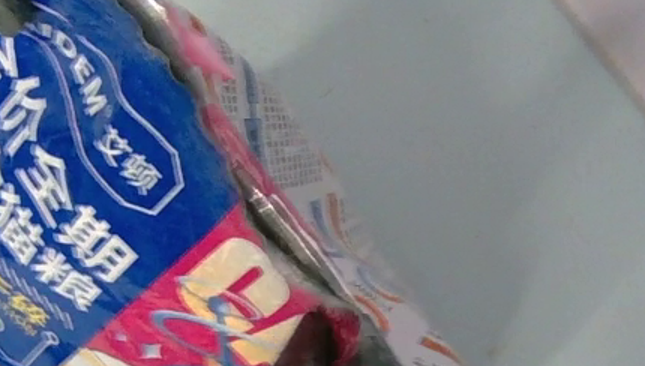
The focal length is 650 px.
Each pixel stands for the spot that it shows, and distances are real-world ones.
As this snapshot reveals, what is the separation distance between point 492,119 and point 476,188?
62 mm

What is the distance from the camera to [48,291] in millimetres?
187

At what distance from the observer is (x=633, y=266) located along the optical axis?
517 mm

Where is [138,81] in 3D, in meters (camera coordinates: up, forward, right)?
(0.021, 0.137, -0.038)

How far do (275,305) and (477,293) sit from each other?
34.1 centimetres

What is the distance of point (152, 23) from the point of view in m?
0.128

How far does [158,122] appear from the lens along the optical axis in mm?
139

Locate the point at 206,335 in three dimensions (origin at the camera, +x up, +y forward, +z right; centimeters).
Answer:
(-3.8, 15.9, -2.9)

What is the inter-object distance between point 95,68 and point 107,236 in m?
0.042

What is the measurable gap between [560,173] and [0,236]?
438 mm

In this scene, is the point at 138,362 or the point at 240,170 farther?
the point at 138,362

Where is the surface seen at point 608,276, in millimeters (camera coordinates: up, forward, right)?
(-75, 504, 229)

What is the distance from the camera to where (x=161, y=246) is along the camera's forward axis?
0.153 m

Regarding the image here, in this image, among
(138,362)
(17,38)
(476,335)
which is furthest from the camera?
(476,335)

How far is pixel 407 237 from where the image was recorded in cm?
45.2

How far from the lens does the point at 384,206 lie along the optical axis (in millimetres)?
454

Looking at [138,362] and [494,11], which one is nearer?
[138,362]

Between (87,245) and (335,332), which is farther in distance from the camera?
(87,245)

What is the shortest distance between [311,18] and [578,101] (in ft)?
0.790

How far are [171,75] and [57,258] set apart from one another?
7.5cm

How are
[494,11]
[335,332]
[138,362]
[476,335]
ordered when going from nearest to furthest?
[335,332] → [138,362] → [476,335] → [494,11]

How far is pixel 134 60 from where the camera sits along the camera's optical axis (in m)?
0.135

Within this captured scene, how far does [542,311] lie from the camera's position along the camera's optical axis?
47.2 centimetres
